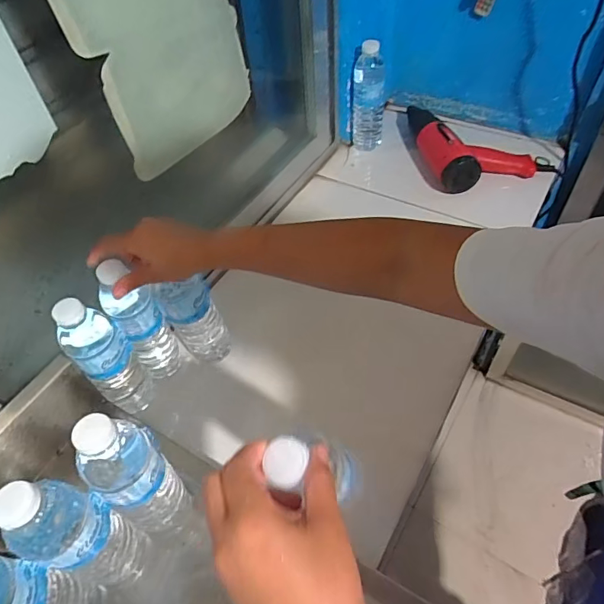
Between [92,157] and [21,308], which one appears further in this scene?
[92,157]

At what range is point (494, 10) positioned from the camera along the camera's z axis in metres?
0.822

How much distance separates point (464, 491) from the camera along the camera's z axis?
1380 millimetres

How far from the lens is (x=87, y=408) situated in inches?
22.56

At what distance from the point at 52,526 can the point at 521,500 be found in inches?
54.41

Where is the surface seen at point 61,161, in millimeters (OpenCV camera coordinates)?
(-400, -233, 754)

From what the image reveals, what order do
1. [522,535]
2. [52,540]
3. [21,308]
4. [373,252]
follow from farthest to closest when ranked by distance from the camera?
1. [522,535]
2. [21,308]
3. [373,252]
4. [52,540]

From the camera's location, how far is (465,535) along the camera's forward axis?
1292 mm

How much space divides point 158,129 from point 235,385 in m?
0.352

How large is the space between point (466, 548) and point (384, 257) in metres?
1.169

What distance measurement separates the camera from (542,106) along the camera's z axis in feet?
2.972

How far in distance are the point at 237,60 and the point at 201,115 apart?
0.101m

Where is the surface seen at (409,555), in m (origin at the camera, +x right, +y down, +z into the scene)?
(0.297, 0.698, 1.251)

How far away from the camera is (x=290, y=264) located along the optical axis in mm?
477

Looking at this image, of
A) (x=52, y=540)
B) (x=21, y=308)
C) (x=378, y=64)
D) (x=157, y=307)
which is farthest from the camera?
(x=378, y=64)

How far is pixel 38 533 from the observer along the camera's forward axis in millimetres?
347

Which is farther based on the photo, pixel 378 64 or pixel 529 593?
pixel 529 593

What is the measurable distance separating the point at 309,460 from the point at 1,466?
406mm

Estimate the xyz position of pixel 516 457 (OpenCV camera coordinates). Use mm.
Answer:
(681, 493, 1439)

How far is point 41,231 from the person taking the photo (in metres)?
0.772

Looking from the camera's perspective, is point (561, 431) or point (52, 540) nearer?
point (52, 540)

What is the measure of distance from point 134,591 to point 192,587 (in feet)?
0.203

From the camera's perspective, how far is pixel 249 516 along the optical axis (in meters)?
0.247
